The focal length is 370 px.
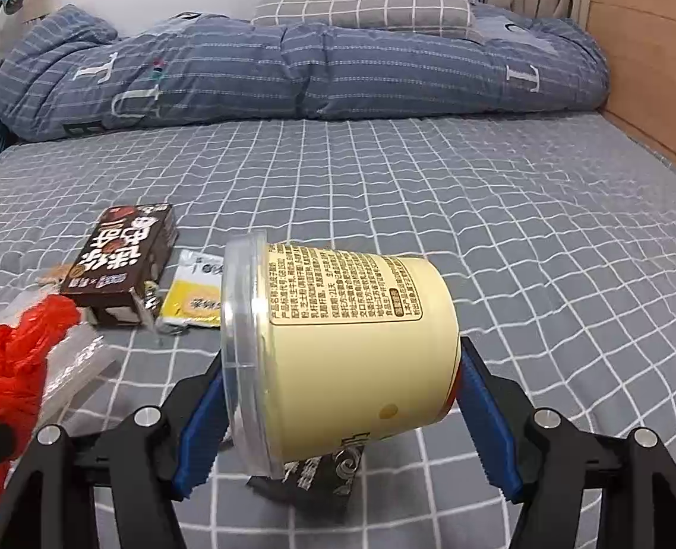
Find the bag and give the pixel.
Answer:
(4, 366)

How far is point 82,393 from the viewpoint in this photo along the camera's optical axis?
0.25 meters

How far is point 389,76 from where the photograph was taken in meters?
0.72

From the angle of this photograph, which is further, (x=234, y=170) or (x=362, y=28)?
(x=362, y=28)

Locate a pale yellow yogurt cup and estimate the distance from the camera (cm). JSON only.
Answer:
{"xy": [354, 342], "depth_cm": 9.6}

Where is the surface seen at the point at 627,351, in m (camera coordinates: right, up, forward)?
(0.275, -0.079, 0.265)

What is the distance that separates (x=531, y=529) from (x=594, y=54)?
1322mm

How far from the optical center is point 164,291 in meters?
0.34

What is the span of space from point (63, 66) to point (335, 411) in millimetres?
1183

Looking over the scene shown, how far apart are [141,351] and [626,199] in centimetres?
76.0

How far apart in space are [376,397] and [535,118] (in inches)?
41.99

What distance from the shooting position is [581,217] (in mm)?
448

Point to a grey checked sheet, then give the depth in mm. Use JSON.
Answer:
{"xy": [521, 235], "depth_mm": 416}

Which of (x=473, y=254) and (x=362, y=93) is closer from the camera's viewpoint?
(x=473, y=254)

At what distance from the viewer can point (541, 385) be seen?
264mm

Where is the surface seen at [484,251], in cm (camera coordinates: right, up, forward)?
(16.8, 2.5, 39.6)

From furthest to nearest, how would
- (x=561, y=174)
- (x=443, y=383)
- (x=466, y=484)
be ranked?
1. (x=561, y=174)
2. (x=466, y=484)
3. (x=443, y=383)

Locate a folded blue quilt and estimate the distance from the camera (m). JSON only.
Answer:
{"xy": [313, 69], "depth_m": 0.703}

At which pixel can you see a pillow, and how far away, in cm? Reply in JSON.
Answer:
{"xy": [366, 1], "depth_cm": 77.6}

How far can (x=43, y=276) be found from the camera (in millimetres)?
343

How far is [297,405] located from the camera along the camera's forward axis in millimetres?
90

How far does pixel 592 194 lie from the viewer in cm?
51.3
